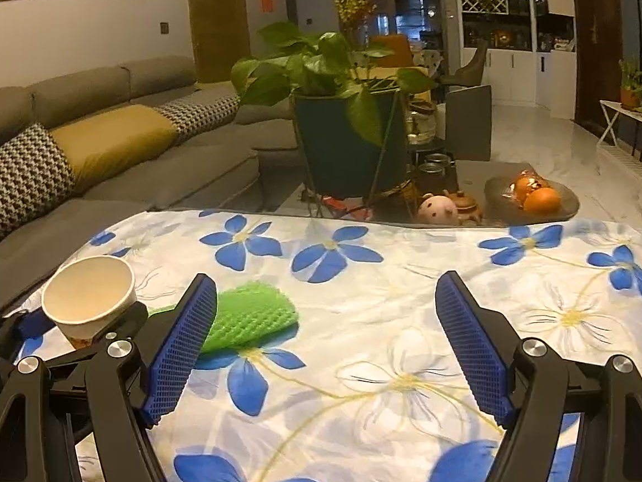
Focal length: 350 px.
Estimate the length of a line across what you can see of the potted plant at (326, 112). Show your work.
Physical size: about 25.2 cm
Edge pixels: (233, 83), (405, 137)
Size in the image = sqrt((405 - 233)^2 + (137 - 83)^2) = 180 px
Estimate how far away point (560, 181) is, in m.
1.75
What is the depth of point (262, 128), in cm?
174.2
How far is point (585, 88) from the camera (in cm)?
293.9
